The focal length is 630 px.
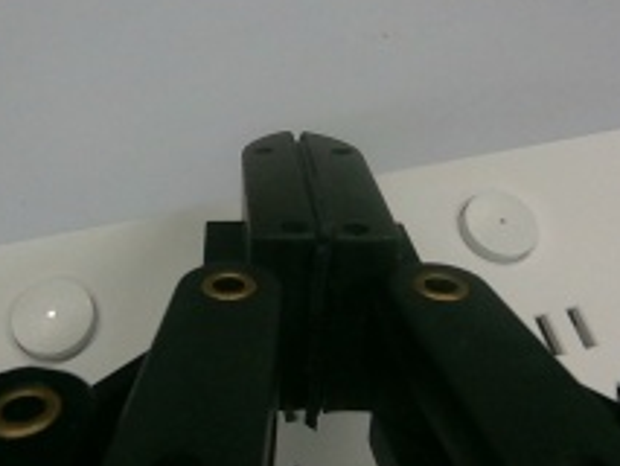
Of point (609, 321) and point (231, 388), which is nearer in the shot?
point (231, 388)

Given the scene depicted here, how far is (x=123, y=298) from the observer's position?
10.9 cm

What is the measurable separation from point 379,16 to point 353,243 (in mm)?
134

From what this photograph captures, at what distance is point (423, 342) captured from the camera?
0.225 feet

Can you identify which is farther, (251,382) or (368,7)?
(368,7)

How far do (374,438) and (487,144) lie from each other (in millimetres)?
113

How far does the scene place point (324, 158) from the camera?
0.10m

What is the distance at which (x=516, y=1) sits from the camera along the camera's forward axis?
0.677 feet

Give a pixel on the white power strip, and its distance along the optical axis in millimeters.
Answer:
[566, 263], 125 millimeters

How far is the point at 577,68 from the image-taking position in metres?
0.20

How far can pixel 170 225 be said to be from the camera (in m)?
0.12

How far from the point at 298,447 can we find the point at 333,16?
0.14 metres

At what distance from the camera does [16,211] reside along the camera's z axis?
14.8cm

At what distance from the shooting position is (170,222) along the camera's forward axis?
11.7 centimetres

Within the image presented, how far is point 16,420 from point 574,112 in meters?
0.17

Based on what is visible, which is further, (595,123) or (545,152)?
(595,123)

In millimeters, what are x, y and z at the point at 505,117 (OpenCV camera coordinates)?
(54, -32, 182)

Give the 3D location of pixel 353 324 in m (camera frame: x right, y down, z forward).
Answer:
(0.006, 0.012, 0.085)
